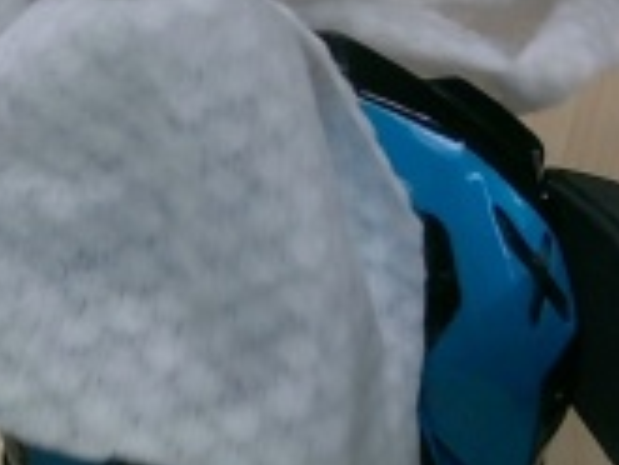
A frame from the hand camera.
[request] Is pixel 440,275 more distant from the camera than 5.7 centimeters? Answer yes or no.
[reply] Yes.
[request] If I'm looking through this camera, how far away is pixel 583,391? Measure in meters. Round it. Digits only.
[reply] 0.09
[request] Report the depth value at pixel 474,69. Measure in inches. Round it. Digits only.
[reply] 4
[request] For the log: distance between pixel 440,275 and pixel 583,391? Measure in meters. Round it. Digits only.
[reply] 0.02
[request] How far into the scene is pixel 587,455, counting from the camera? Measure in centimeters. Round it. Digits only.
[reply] 25
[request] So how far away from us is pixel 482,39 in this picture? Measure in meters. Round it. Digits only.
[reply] 0.11
